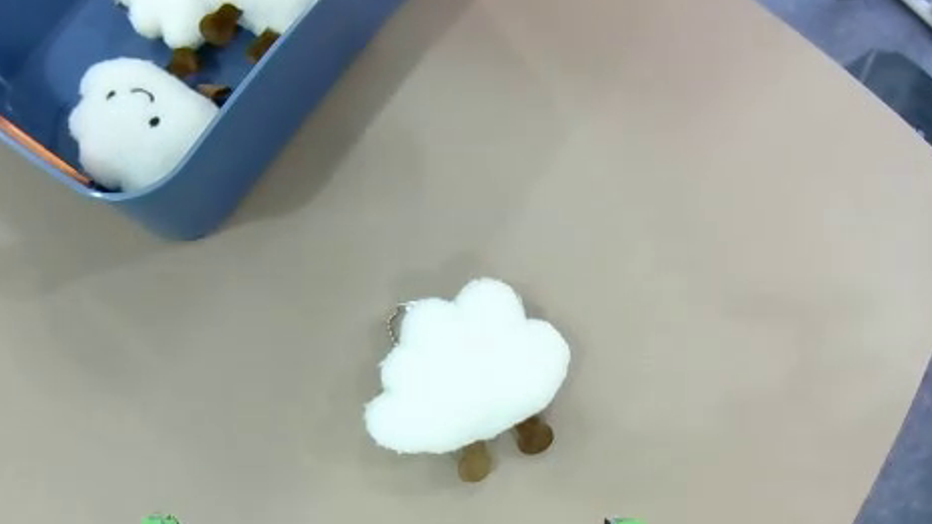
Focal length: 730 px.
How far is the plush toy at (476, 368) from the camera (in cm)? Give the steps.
Actual size: about 8.6 cm
Edge pixels: (449, 451), (504, 283)
Apparent size = sqrt((504 - 449)^2 + (451 - 283)^2) = 177 px
Distance from the camera = focal length * actual size / apparent size = 730 * 8.6 / 177 = 35.5 cm
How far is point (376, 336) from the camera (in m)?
0.387
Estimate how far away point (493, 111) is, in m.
0.401
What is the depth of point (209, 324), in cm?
39.4
